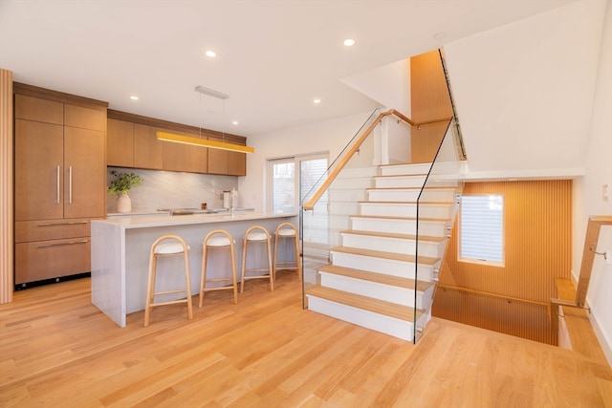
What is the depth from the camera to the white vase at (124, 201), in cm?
502.0
